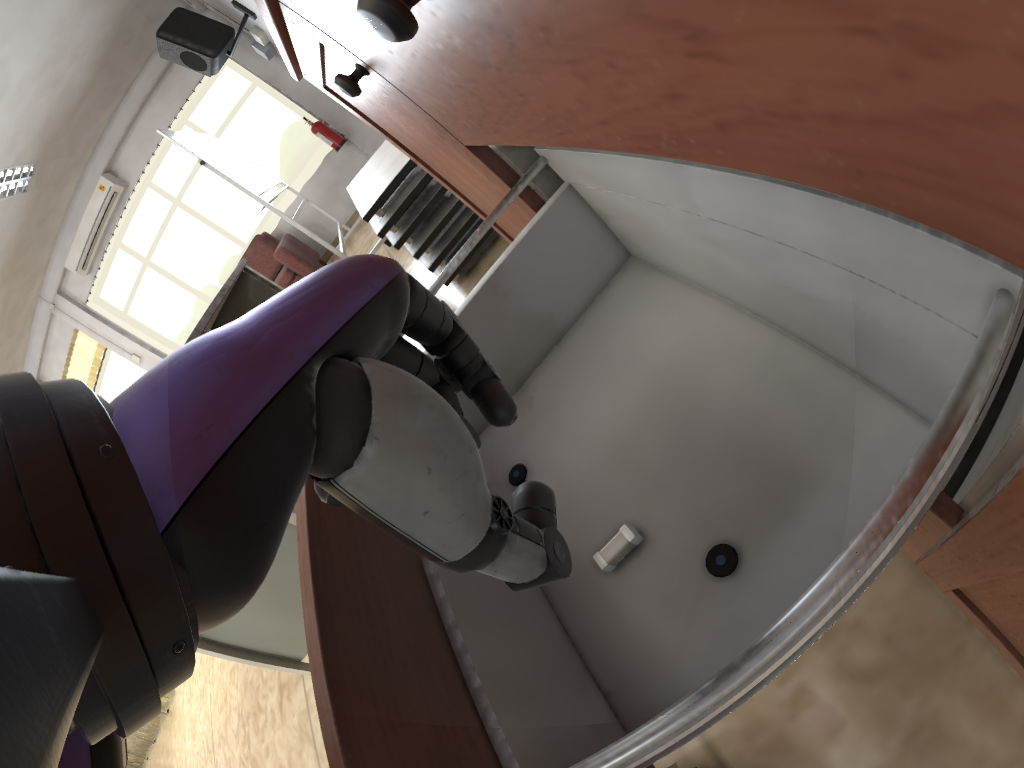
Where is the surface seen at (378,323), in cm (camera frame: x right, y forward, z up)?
(-5.1, 16.1, 2.3)

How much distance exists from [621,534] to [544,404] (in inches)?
7.60

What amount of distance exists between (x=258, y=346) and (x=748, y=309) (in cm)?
38.3

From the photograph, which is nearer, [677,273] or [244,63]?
[677,273]

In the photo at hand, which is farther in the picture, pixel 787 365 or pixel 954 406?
pixel 787 365

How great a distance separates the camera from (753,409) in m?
0.317

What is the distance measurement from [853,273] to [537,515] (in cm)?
21.9

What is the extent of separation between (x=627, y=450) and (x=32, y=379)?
39.9 cm

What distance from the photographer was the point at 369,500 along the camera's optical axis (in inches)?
5.17

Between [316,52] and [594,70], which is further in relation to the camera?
[316,52]

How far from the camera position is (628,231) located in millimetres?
434

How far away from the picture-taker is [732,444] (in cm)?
31.8

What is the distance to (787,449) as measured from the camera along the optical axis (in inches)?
11.11

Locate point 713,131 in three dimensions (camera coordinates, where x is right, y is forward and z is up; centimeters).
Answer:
(7.0, 12.4, 8.8)

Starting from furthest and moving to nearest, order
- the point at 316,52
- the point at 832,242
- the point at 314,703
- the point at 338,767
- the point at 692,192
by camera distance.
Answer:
the point at 314,703 > the point at 316,52 > the point at 692,192 > the point at 832,242 > the point at 338,767

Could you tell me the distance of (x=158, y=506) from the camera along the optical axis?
65mm

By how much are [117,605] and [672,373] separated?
1.345 feet

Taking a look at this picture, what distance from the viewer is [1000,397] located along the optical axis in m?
0.303

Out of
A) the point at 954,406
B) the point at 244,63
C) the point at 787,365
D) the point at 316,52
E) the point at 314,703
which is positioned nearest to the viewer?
the point at 954,406

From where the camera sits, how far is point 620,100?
149 mm

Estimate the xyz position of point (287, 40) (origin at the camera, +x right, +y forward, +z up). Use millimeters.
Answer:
(-287, 386, 440)

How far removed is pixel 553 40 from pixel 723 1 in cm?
8.7

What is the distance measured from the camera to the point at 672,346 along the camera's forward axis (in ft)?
1.325
